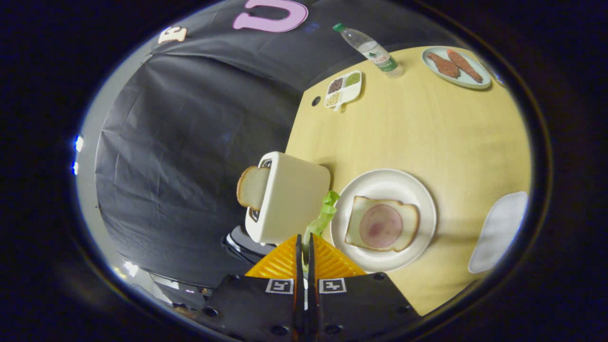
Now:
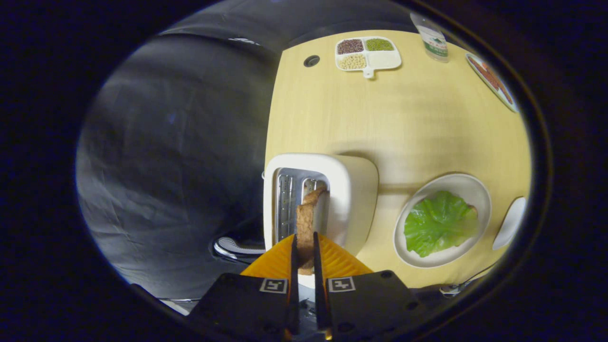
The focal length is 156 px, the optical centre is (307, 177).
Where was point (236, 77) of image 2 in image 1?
[272, 112]
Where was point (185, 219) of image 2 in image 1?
[213, 209]
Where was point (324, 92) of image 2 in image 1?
[317, 125]
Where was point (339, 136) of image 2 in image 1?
[317, 155]
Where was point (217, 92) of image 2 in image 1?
[257, 122]
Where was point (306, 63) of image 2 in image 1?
[313, 103]
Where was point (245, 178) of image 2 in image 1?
hidden
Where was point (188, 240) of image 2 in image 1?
[209, 226]
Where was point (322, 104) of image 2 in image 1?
[314, 134]
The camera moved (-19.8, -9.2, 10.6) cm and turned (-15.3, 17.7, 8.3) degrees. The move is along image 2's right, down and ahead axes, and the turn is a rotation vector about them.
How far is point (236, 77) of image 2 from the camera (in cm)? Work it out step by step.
In image 1: (272, 112)
Lens distortion: too large to triangulate
Depth ≈ 44.5 cm
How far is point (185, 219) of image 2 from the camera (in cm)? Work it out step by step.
In image 1: (213, 209)
Lens distortion: too large to triangulate
Depth ≈ 50.4 cm
